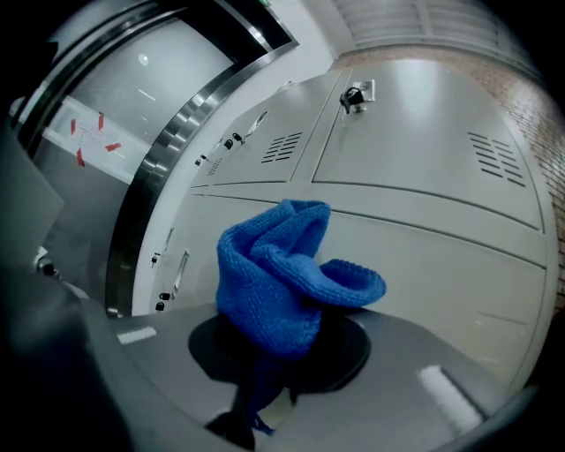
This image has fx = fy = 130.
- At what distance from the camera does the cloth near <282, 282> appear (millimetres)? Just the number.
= 62
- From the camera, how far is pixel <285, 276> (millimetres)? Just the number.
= 61
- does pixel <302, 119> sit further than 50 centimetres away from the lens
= No
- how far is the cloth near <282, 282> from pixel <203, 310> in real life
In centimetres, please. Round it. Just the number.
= 5
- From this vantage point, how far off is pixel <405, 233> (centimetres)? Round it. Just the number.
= 8
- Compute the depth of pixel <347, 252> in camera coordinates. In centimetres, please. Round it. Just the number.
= 10
